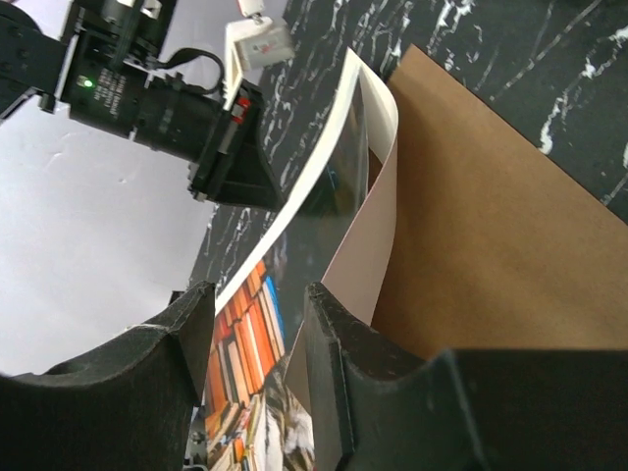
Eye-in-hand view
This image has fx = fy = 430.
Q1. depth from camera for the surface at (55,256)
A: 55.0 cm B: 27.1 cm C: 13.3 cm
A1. A

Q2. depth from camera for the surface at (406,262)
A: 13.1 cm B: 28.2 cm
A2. B

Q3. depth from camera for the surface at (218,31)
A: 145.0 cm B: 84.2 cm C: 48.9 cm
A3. C

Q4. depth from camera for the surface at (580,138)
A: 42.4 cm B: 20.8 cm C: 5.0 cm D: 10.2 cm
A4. B

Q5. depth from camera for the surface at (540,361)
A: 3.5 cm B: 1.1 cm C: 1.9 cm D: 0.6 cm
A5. A

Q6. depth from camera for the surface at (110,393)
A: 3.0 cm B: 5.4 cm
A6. B

